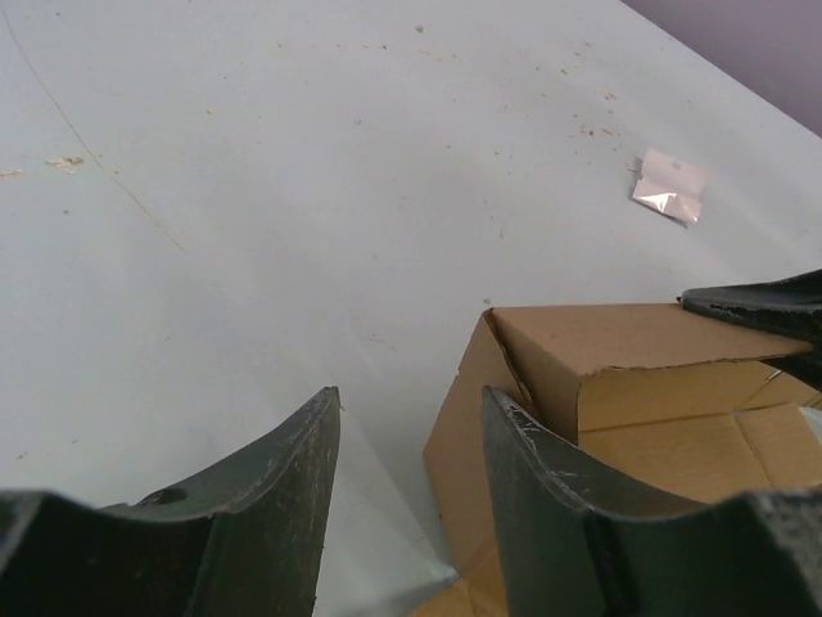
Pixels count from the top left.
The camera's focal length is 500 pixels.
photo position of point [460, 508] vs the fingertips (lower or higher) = lower
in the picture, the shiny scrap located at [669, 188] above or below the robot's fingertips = above
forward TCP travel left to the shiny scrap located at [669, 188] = 0.248 metres
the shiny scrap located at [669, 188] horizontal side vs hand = right
